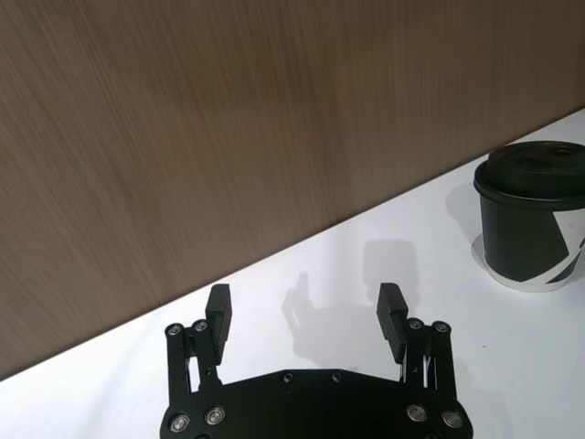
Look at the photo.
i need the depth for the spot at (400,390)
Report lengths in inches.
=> 4.4
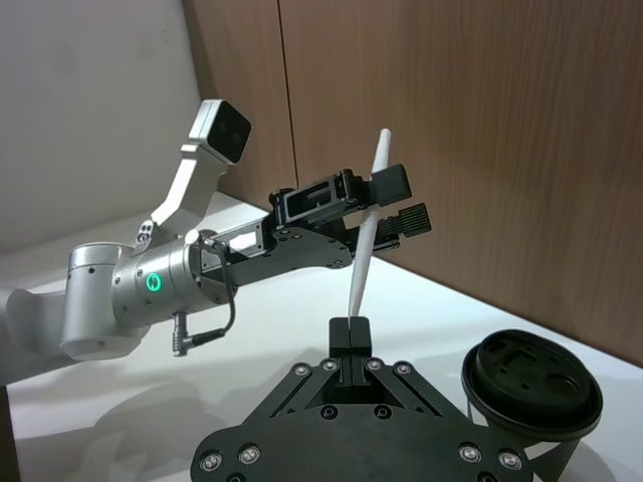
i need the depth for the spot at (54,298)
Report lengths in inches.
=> 12.5
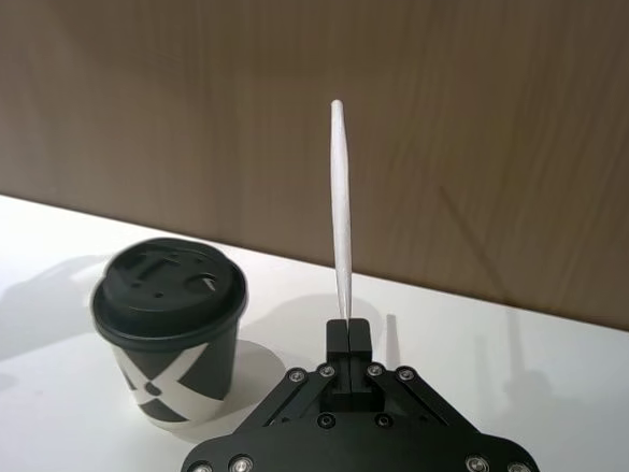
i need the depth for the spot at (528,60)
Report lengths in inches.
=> 12.1
